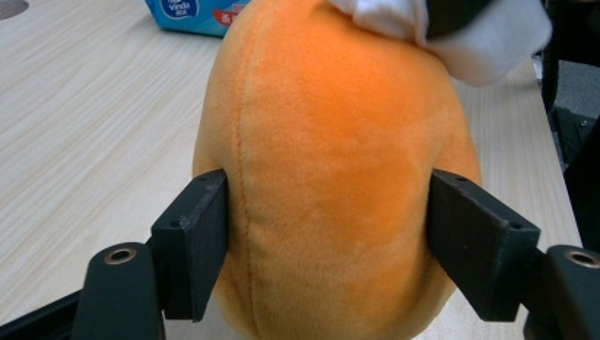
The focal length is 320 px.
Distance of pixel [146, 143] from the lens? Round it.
Approx. 0.21 m
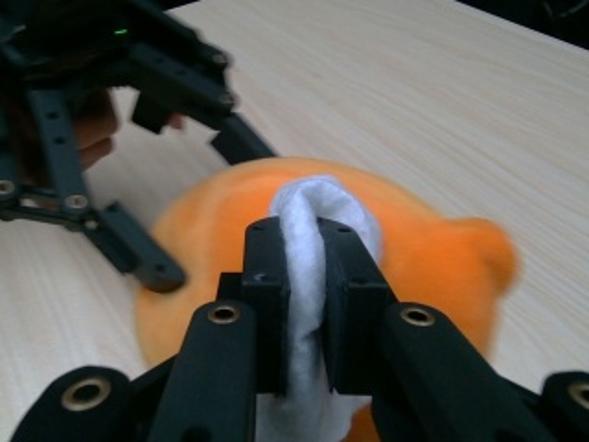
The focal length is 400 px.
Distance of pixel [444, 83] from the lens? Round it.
Approx. 0.39 m
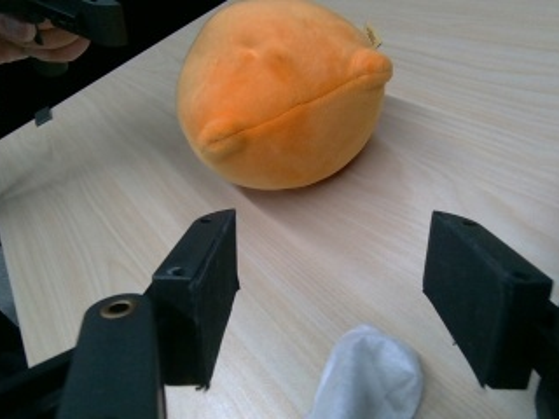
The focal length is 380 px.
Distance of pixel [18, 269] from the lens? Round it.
Approx. 0.30 m
